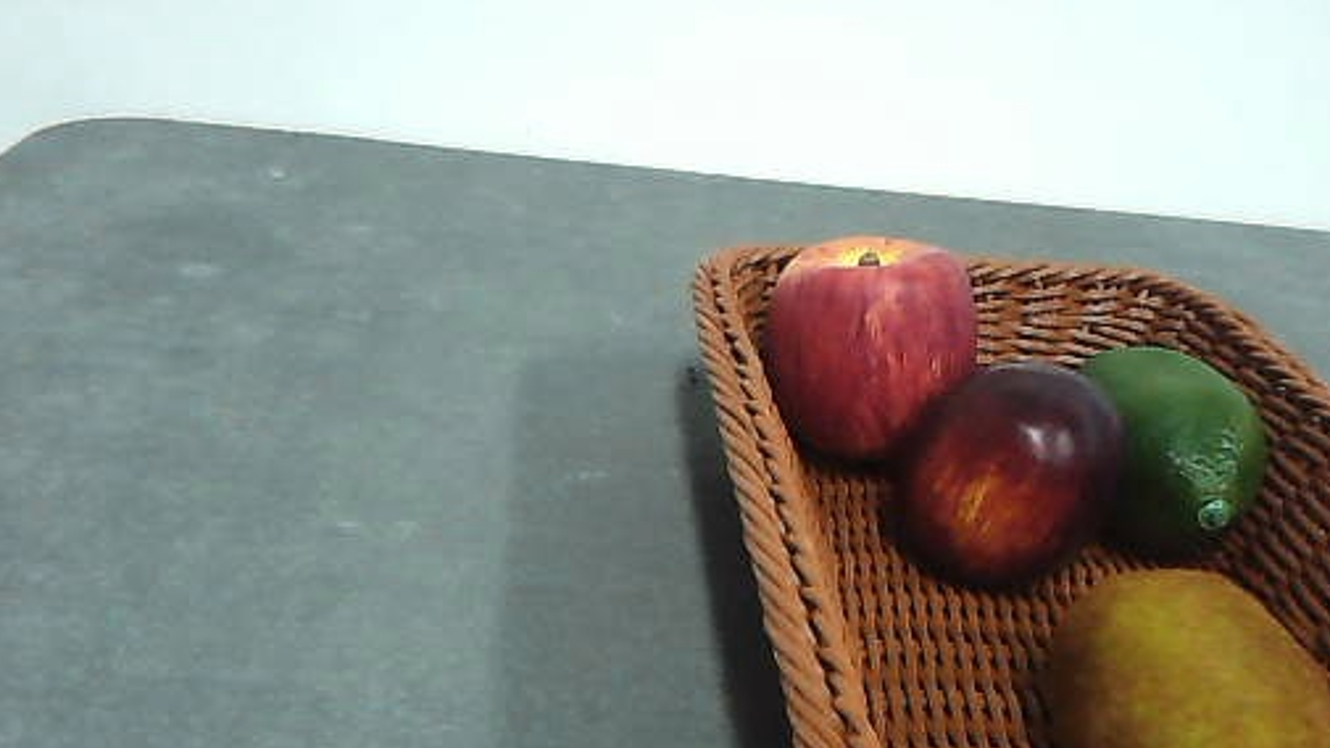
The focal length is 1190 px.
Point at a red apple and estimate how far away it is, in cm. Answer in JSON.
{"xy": [873, 312], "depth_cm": 36.3}
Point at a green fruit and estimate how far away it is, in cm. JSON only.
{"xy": [1194, 456], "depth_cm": 34.8}
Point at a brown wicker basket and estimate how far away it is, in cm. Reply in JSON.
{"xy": [907, 667], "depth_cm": 31.9}
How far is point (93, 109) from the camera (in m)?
0.66
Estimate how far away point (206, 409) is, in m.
0.41
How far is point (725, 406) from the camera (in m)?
0.33
